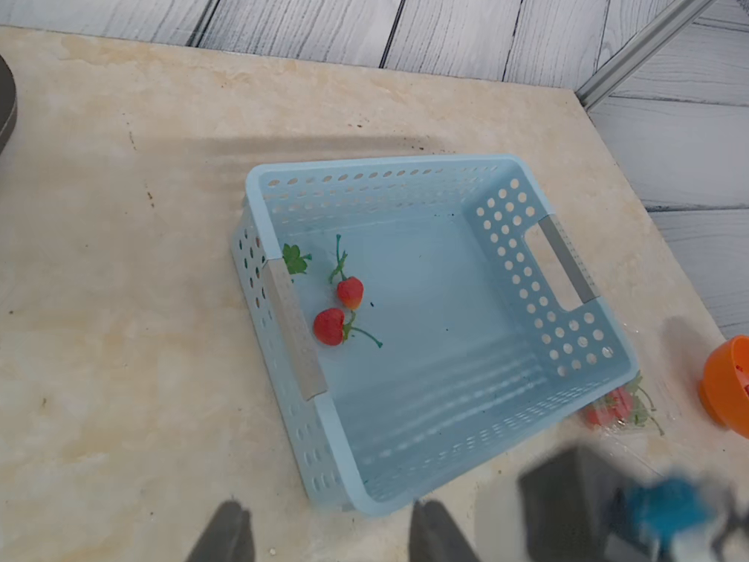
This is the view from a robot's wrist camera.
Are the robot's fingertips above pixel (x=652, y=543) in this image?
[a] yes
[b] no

[a] yes

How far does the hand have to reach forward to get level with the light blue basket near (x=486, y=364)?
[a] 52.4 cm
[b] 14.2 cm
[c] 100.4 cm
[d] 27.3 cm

[d] 27.3 cm

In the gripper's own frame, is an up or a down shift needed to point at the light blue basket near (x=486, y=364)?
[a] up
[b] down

[b] down

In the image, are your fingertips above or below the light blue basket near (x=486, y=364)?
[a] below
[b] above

[a] below

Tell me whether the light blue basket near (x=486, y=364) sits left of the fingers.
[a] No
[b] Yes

[a] No

